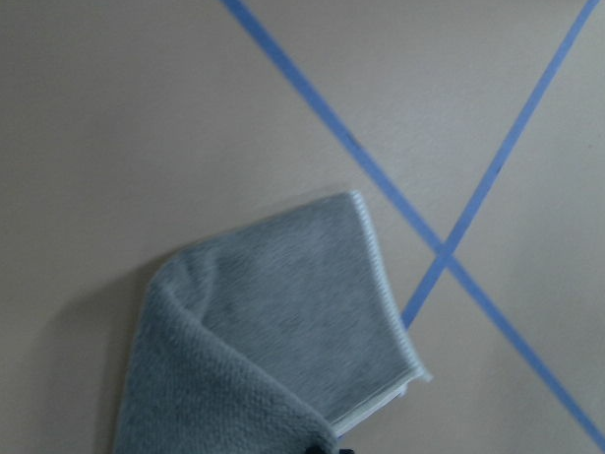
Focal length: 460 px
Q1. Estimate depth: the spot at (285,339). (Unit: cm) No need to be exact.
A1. ~23 centimeters

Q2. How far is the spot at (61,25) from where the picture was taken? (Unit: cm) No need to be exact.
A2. ~20 centimeters

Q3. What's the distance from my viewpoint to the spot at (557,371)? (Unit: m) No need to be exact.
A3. ~0.34 meters

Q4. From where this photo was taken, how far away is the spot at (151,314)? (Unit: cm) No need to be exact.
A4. ~20 centimeters

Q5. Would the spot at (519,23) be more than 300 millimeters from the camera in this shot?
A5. Yes

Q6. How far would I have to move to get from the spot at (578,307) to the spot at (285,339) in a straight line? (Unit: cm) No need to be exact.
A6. ~26 centimeters

